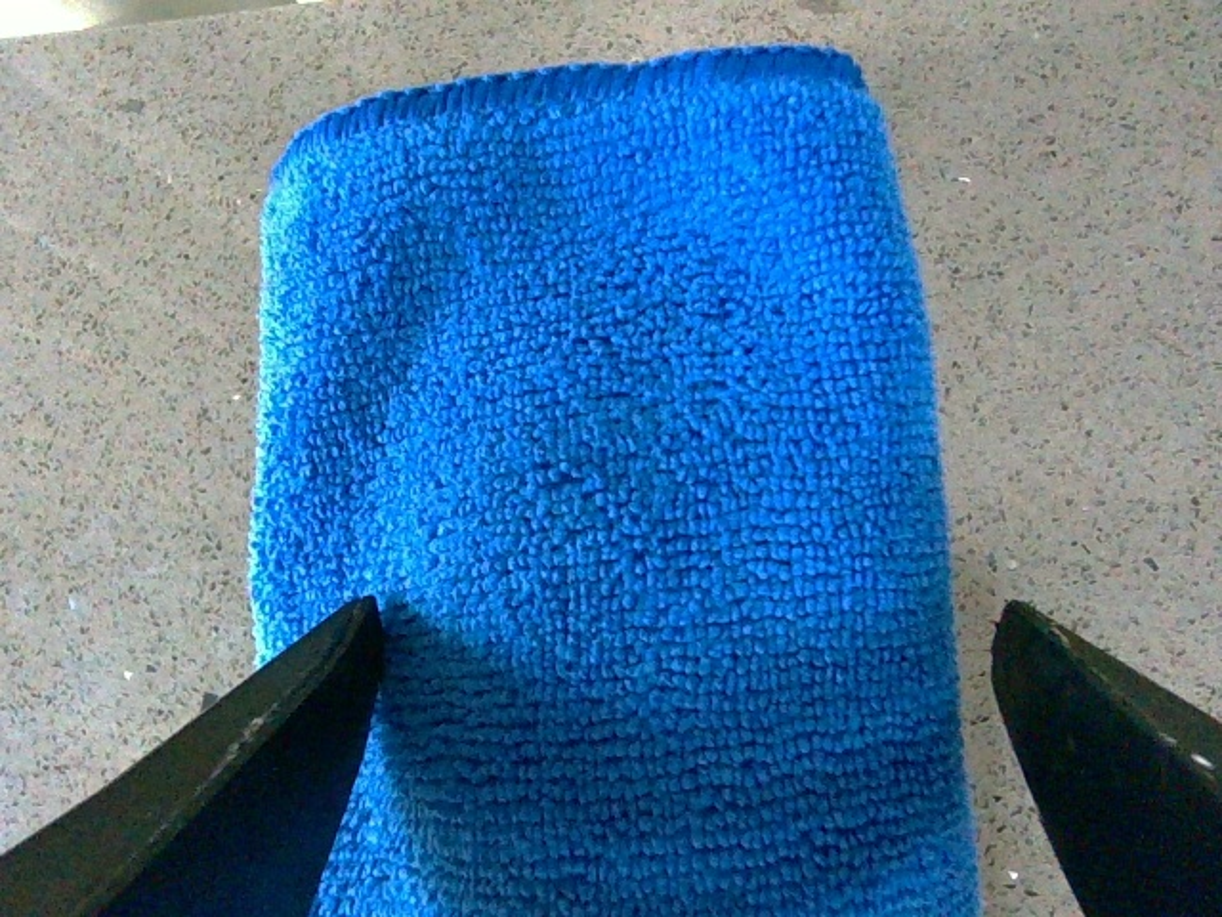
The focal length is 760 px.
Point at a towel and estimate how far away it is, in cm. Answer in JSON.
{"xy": [594, 383], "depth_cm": 9.5}
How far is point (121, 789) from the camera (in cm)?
6.5
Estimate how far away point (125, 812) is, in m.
0.063
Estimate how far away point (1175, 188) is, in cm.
24.4
